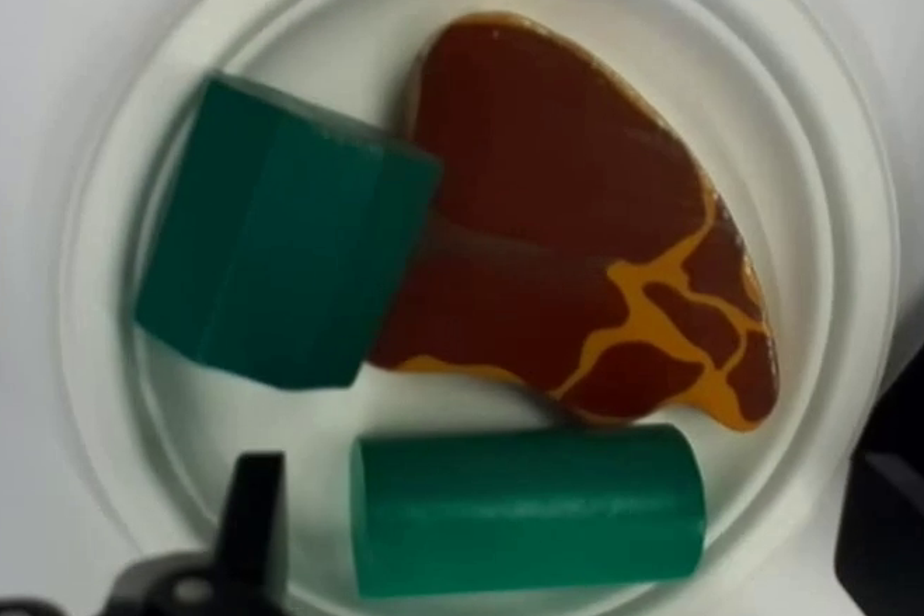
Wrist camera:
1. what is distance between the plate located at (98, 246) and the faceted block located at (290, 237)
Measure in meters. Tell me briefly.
Somewhere around 0.041 metres.
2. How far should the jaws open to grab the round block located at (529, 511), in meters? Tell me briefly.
Somewhere near 0.030 metres.
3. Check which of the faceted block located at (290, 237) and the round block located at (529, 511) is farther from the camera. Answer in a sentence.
The round block is the farther one.
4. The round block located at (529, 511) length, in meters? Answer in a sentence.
My estimate is 0.066 metres.
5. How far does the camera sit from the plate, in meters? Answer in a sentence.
It's roughly 0.179 metres from the lens.
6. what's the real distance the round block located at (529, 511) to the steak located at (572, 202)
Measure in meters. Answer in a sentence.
It comes to 0.057 metres.
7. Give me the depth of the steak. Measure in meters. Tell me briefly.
About 0.187 metres from the camera.
